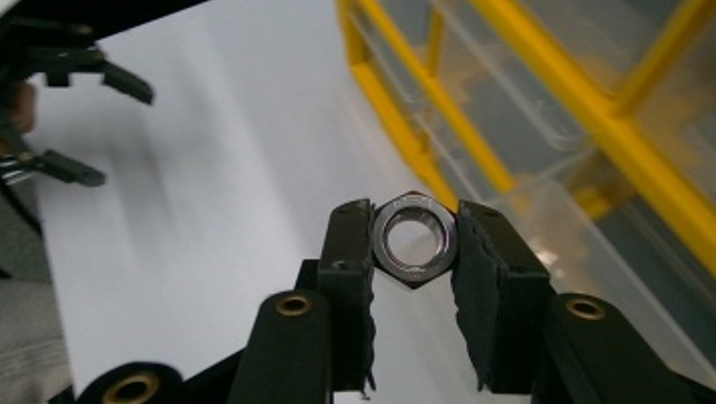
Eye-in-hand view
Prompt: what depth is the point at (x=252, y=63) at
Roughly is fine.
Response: Depth: 48 cm.

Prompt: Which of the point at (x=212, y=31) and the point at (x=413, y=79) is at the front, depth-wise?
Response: It looks like the point at (x=413, y=79) is nearer.

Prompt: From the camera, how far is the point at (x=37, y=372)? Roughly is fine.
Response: Somewhere near 41 cm.

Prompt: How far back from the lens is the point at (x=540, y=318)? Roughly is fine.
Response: It's roughly 7 cm from the lens.

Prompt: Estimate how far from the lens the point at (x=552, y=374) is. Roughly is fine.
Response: About 7 cm from the camera.

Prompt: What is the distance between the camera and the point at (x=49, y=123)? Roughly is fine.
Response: 47 cm or so.

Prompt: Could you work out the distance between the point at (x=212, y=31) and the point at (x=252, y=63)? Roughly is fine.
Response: Close to 8 cm.

